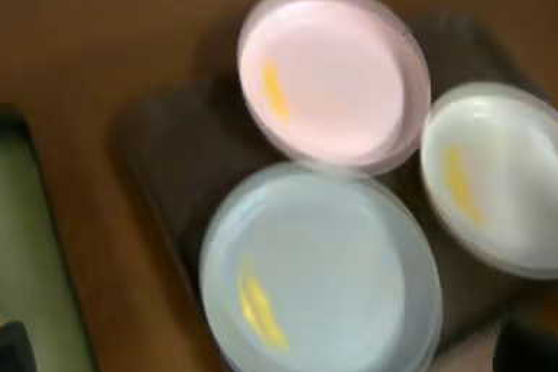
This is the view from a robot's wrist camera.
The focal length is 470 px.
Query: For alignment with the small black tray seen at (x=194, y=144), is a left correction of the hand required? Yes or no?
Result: Yes
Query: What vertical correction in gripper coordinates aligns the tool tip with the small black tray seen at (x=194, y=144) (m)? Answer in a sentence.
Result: The up/down move of the end effector in its own frame that lines it up with the small black tray seen at (x=194, y=144) is 0.082 m down.
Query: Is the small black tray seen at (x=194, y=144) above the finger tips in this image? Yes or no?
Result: Yes.
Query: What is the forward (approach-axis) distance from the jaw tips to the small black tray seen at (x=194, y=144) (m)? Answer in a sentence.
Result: The remaining forward travel before the fingers are even with the small black tray seen at (x=194, y=144) is 0.315 m.
